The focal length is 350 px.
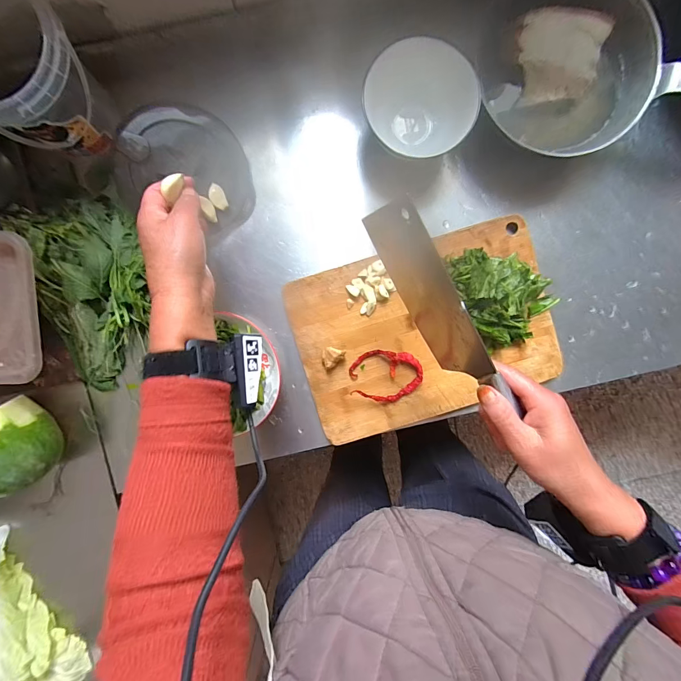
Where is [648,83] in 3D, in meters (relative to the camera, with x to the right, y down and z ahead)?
(0.350, -0.293, 0.395)

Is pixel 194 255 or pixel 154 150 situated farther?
pixel 154 150

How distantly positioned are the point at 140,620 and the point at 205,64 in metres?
0.56

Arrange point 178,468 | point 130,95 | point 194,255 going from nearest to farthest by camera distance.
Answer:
1. point 178,468
2. point 194,255
3. point 130,95

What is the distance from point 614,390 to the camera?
4.377 ft

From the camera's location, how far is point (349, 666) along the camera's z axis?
0.607 ft

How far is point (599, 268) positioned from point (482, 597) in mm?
438

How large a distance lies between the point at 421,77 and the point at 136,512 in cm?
48.5

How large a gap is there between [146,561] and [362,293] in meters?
0.33

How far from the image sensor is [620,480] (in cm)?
134.3

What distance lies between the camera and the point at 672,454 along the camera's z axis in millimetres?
1344

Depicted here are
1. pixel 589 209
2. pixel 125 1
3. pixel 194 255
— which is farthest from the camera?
pixel 589 209

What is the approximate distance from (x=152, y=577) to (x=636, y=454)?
1.72m

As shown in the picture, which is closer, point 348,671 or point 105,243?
point 348,671

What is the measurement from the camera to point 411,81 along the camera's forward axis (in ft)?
1.26

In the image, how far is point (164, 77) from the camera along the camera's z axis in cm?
41.9

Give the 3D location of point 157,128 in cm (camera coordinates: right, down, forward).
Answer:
(-21.6, -24.9, 40.8)

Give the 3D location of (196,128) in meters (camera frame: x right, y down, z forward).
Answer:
(-0.172, -0.254, 0.416)

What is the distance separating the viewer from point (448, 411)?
1.474 ft

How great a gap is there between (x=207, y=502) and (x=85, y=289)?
0.31 meters

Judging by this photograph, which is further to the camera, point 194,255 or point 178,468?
point 194,255

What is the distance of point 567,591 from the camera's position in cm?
21.3

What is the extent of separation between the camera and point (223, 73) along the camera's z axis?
44.2 cm
